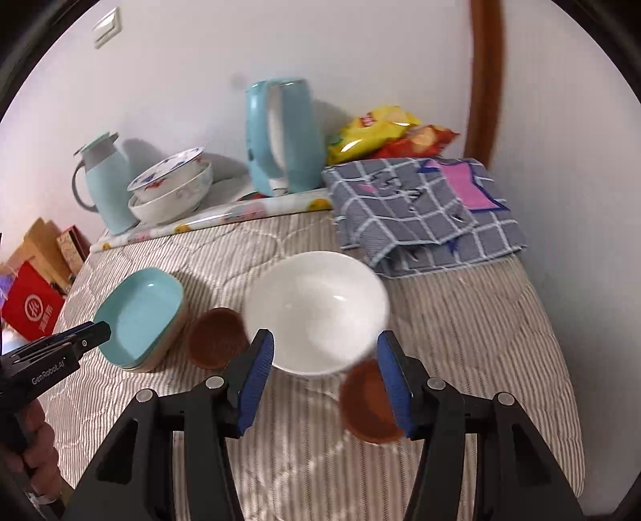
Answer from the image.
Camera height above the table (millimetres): 228
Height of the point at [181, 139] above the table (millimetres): 127
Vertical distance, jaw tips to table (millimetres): 106
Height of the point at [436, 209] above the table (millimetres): 40
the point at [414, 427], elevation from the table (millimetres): 147
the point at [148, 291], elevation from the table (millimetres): 16
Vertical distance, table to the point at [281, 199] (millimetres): 30
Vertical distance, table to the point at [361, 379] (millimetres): 26
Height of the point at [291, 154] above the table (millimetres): 86
